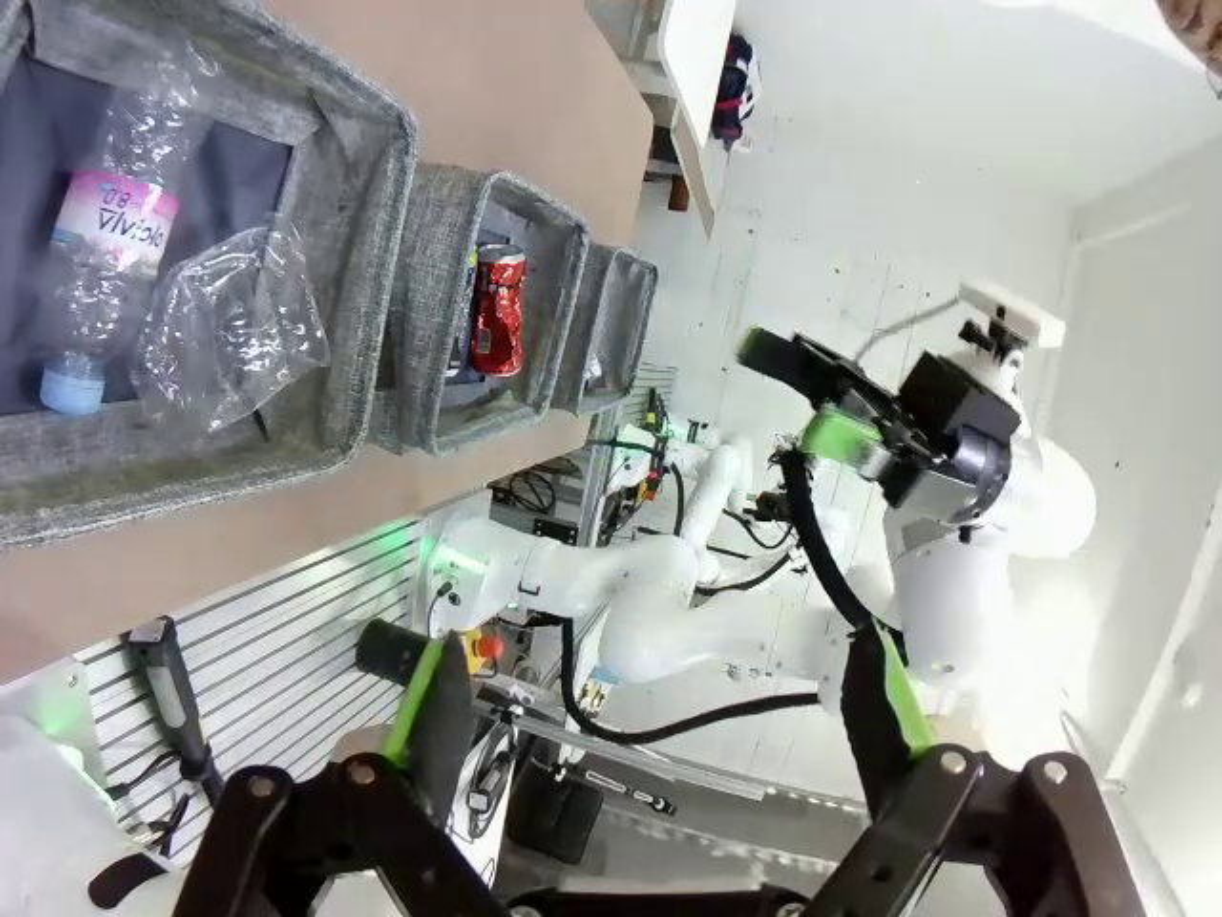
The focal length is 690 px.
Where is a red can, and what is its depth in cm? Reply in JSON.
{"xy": [499, 354], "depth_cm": 67.6}
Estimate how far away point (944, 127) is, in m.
2.683
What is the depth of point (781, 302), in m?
3.451
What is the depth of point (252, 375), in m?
0.385
